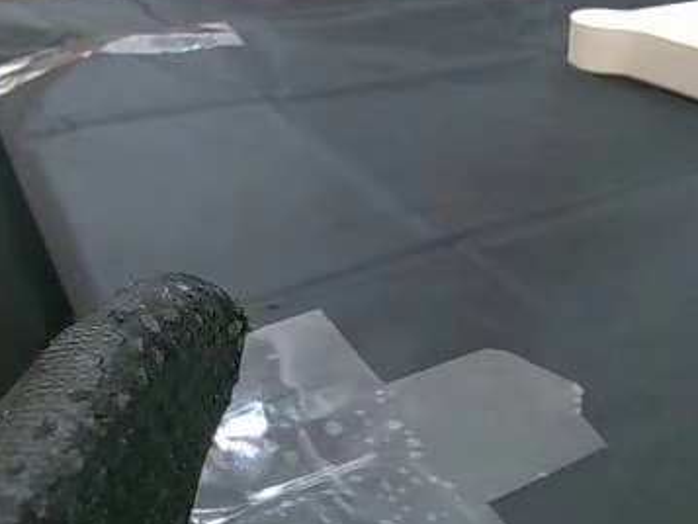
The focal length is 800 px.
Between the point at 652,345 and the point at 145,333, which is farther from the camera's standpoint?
the point at 652,345

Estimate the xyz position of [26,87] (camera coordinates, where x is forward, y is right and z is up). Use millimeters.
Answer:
(495, -193, 107)

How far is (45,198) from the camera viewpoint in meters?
0.380

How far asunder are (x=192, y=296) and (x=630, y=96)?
456mm

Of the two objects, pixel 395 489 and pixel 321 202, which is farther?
pixel 321 202

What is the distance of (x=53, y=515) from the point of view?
65mm

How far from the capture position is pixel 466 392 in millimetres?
246

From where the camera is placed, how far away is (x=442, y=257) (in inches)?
12.59

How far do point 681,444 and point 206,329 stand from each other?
17.5 centimetres

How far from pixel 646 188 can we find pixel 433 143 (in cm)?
11.4

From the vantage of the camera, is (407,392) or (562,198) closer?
(407,392)

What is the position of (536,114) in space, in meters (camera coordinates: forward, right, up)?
(0.461, 0.112, 0.088)

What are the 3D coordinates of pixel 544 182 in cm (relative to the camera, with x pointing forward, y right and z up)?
(38.0, 9.6, 3.9)

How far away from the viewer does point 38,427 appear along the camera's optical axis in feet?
0.229

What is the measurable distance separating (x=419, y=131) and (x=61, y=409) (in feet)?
1.246

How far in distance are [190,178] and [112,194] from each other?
3.6 centimetres

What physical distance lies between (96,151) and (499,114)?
0.734ft

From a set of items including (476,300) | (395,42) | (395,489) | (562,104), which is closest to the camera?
(395,489)

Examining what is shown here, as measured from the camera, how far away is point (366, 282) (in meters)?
0.304

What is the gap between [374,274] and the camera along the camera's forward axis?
1.012 ft

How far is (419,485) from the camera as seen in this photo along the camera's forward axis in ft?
0.703

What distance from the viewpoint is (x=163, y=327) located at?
8.5 centimetres

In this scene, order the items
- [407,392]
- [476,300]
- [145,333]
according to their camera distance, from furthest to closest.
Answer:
[476,300], [407,392], [145,333]
